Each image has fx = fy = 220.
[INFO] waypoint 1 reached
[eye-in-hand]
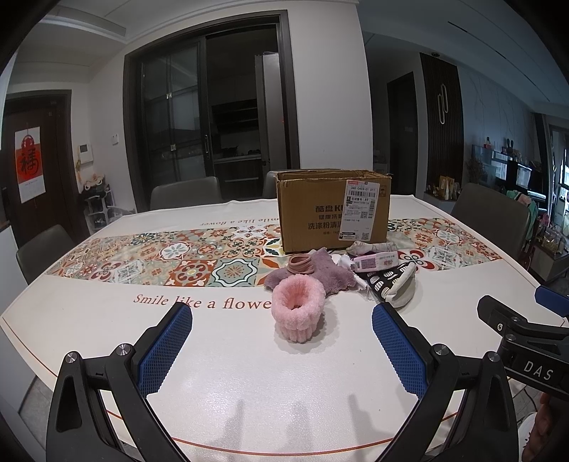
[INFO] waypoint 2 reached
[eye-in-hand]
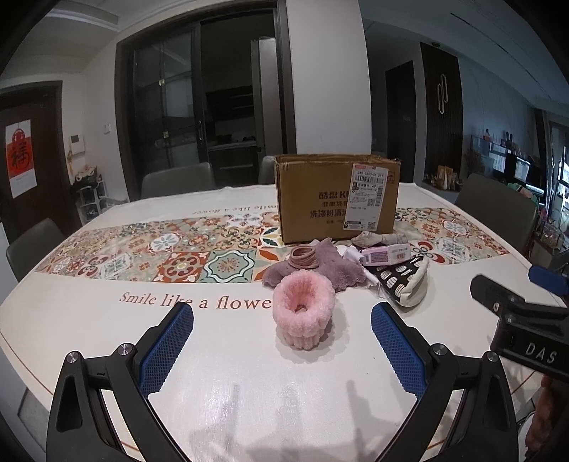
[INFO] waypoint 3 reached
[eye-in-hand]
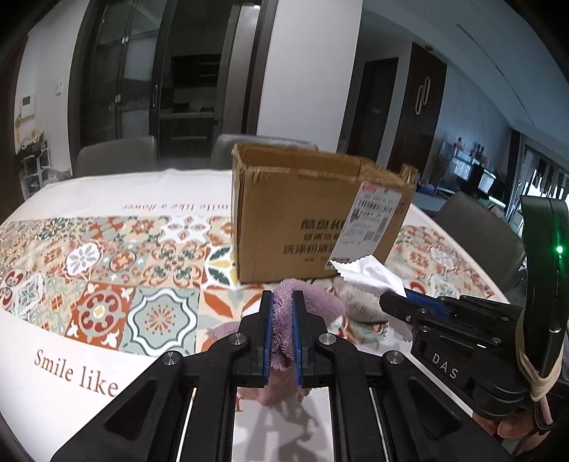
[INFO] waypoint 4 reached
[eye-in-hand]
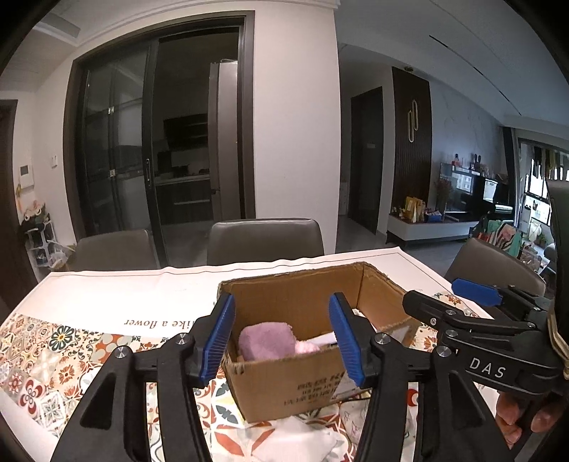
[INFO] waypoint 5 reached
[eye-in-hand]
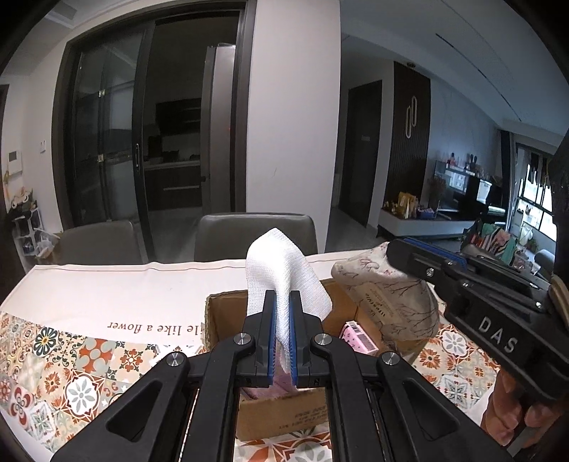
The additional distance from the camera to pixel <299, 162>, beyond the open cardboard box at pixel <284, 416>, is 116.8 cm.
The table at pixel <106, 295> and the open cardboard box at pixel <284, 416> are 51.5 cm apart.
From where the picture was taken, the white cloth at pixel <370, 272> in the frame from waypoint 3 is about 17.8 cm away.
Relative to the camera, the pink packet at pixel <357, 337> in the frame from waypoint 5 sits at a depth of 29.6 cm.
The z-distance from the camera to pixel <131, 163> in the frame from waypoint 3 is 58.5 cm.
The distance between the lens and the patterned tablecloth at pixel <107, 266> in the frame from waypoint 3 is 25.3 cm.
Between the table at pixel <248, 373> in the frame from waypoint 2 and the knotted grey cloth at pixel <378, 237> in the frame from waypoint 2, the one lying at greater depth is the knotted grey cloth.
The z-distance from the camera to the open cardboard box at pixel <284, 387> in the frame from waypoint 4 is 18.6 cm.
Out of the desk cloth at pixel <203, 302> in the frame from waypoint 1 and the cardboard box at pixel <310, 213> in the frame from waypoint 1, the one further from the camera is the cardboard box.
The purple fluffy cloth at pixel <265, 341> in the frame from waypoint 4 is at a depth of 26.5 cm.
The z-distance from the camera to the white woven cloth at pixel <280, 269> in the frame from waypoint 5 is 13.4 cm.
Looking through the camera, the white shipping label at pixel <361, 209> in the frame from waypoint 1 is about 41.6 cm away.
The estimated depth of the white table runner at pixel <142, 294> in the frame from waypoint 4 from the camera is 48.1 cm.
